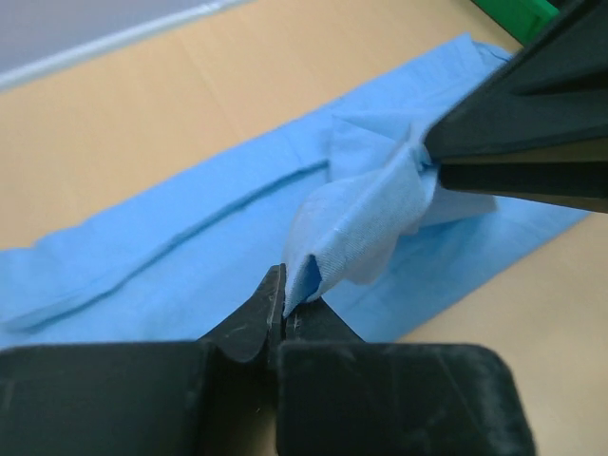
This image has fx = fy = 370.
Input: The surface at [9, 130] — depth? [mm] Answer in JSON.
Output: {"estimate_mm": 443}
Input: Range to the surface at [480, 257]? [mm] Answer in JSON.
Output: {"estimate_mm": 355}
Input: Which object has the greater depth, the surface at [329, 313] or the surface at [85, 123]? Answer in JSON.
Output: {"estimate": "surface at [85, 123]"}
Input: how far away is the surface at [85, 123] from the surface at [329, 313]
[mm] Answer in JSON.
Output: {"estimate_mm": 469}
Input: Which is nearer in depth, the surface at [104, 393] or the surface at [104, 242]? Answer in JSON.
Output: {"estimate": "surface at [104, 393]"}
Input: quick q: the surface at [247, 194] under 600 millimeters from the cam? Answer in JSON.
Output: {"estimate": true}
